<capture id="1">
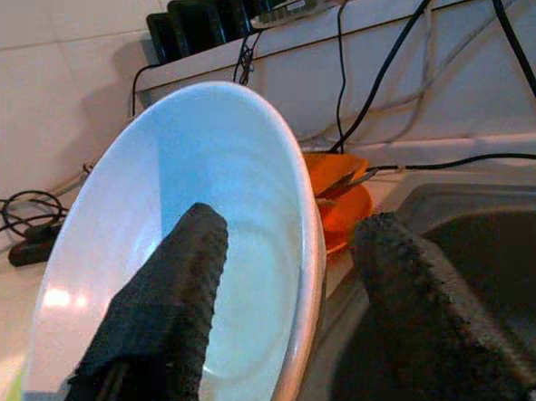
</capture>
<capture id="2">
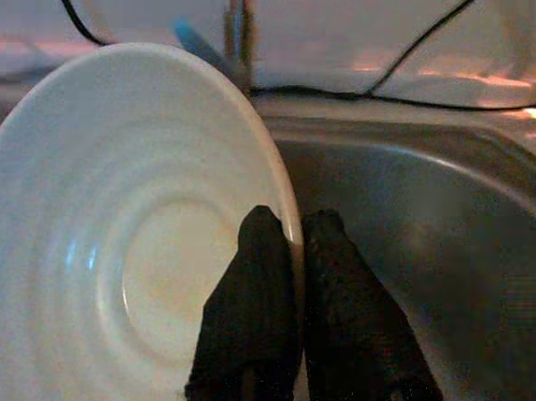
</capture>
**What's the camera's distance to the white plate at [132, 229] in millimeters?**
approximately 156 mm

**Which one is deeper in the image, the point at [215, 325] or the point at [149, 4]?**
the point at [149, 4]

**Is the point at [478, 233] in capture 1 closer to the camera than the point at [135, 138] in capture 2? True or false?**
false

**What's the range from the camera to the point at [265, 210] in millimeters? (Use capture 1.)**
approximately 159 mm

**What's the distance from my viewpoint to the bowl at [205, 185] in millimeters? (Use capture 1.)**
approximately 190 mm

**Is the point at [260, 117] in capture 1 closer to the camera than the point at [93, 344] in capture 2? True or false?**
true

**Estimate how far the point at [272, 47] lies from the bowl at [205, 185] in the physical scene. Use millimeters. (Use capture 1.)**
approximately 434 mm

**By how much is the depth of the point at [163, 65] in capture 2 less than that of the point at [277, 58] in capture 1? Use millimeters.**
459 mm

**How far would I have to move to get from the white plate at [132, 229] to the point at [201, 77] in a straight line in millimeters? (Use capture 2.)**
approximately 81 mm

